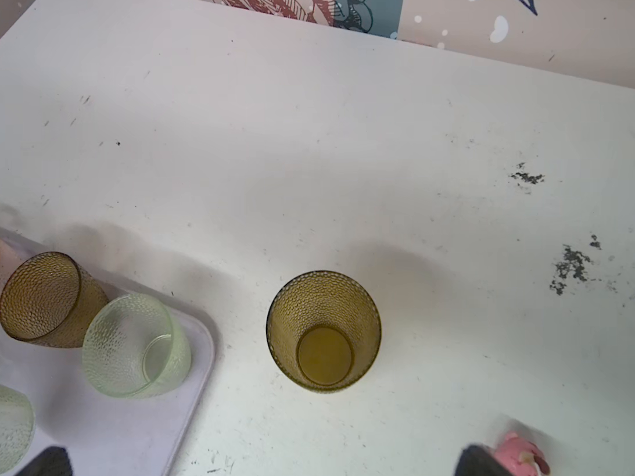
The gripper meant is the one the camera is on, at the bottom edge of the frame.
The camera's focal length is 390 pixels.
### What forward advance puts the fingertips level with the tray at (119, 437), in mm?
175

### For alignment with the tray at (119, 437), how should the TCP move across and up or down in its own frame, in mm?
left: 124, then down: 214

